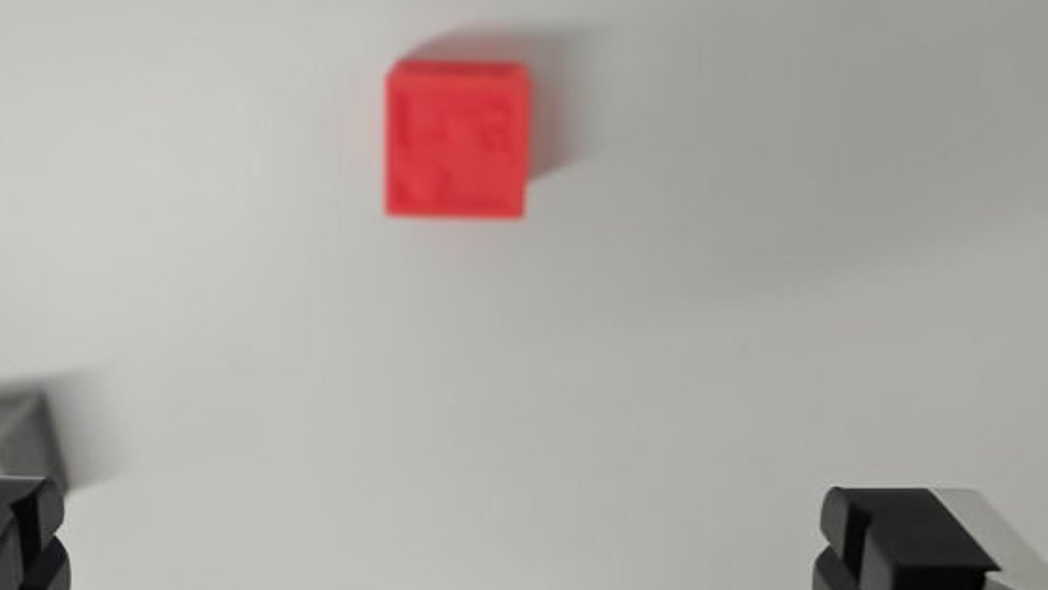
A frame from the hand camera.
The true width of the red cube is 0.053 m.
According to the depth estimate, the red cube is 0.356 m from the camera.
